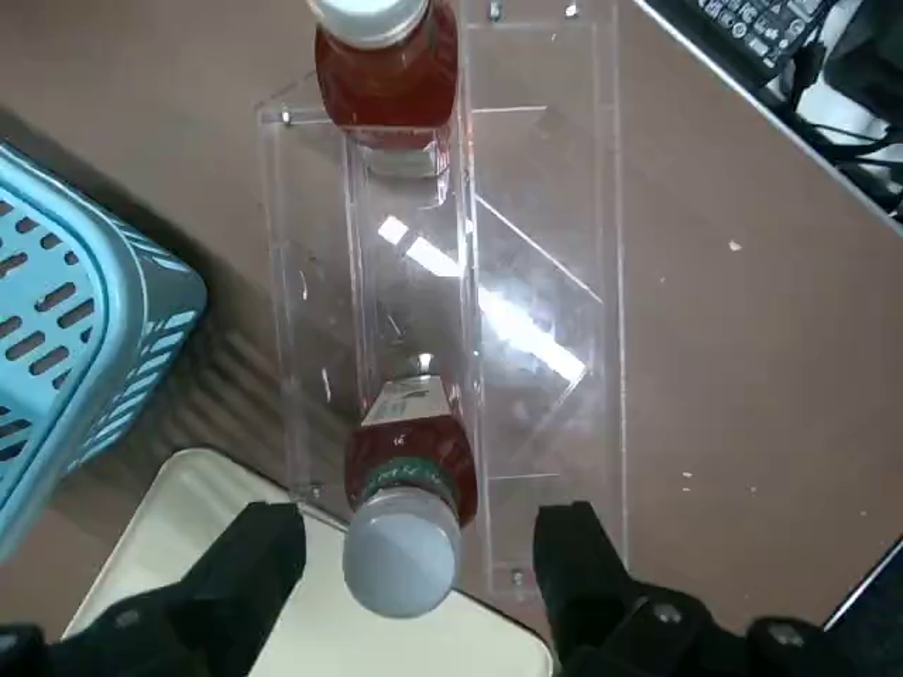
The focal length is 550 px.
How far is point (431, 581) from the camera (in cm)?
17.9
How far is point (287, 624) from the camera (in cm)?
47.0
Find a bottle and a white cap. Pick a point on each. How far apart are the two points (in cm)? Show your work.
Bottle: at (387, 52), depth: about 19.4 cm
White cap: at (402, 542), depth: about 17.8 cm
Gap across the image: about 16.9 cm
Depth gap = 19.4 - 17.8 = 1.6 cm
Total distance = sqrt(gap across the image^2 + depth gap^2) = sqrt(16.9^2 + 1.6^2) = 17.0 cm
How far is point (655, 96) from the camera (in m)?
0.44
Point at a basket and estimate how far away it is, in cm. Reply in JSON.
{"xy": [102, 306], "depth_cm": 26.6}
